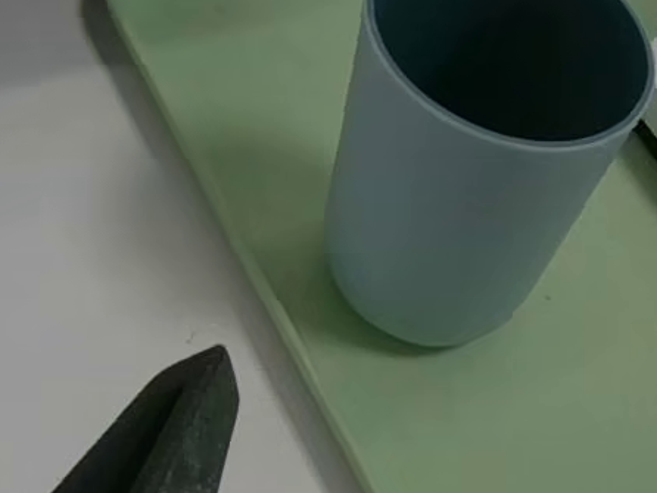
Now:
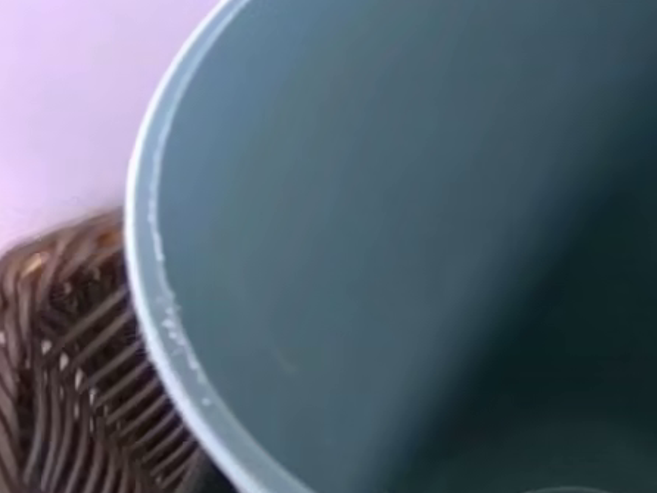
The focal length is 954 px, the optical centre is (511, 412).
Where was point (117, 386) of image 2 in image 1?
out of view
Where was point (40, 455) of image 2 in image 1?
out of view
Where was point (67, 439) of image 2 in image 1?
out of view
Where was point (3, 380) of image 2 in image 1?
out of view
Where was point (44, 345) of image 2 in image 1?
out of view
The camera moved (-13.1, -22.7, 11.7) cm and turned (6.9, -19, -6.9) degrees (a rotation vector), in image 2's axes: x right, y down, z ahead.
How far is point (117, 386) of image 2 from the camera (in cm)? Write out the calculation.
Match in image 1: out of view, so can't triangulate
Depth by eye: about 22.5 cm
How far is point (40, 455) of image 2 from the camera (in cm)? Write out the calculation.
Match in image 1: out of view, so can't triangulate
Depth by eye: about 19.1 cm
